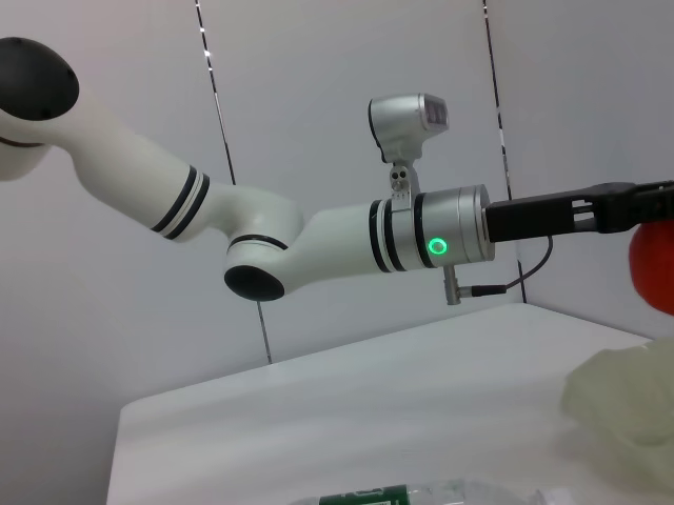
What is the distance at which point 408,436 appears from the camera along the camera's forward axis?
0.585 m

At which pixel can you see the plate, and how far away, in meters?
(621, 395), 0.513 meters

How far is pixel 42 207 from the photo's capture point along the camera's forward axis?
0.780 meters

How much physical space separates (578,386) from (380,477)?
177 mm

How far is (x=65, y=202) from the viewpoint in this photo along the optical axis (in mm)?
786

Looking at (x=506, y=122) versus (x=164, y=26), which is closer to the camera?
(x=164, y=26)

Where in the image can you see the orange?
(654, 268)

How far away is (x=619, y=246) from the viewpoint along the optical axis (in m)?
0.746

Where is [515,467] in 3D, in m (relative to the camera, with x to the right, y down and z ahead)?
(0.133, 0.166, 0.499)

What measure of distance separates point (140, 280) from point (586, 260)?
0.568 metres

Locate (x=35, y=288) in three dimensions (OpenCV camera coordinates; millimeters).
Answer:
(-377, 43, 786)

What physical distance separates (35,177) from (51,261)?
4.06 inches

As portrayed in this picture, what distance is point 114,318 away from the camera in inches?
32.19

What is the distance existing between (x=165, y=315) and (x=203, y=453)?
261mm

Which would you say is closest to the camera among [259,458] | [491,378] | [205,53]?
[259,458]

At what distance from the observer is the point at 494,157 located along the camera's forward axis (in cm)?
92.8

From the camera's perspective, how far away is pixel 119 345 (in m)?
0.823

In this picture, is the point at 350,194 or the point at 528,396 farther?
the point at 350,194

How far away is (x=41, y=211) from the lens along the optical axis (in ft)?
2.558
